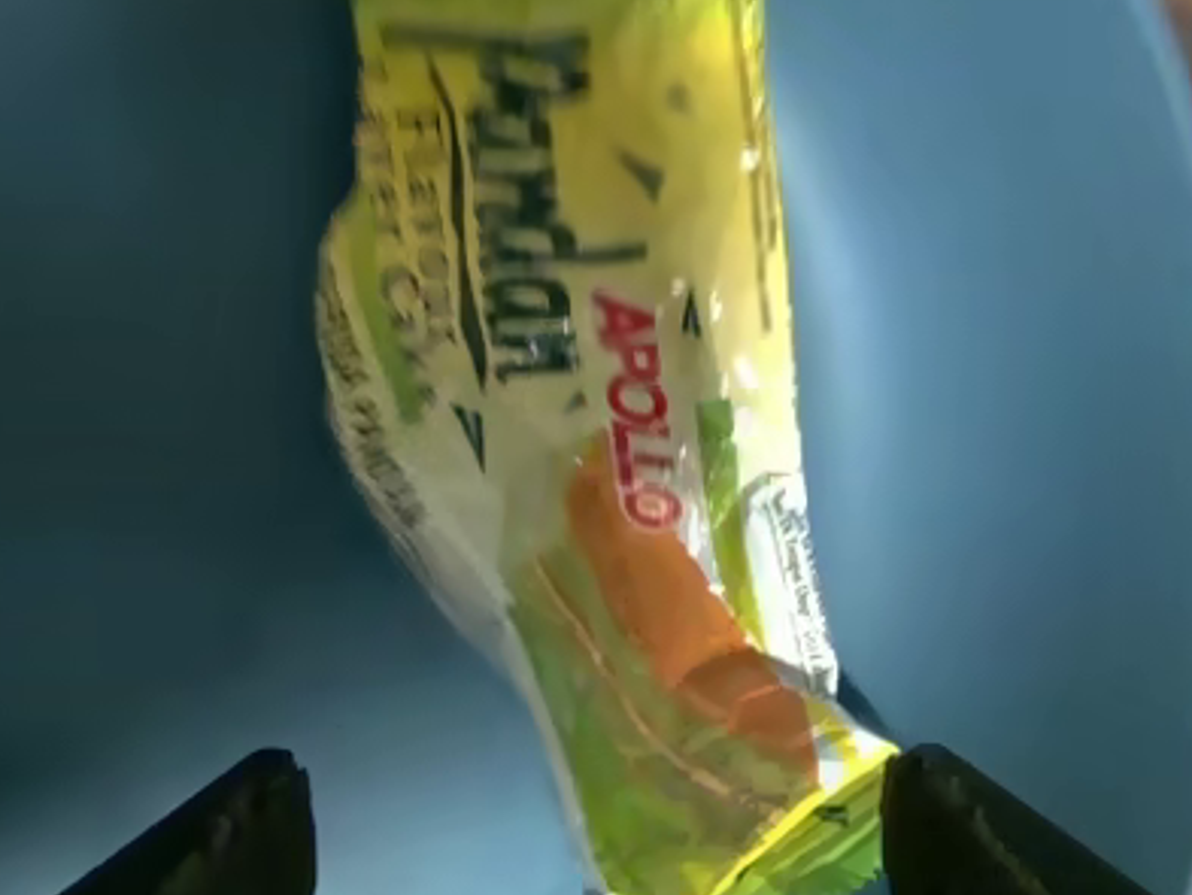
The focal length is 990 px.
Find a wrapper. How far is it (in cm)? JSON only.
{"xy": [553, 256], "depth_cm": 9.3}
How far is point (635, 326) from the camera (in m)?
0.094
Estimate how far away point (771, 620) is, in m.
0.098
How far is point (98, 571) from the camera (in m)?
0.109
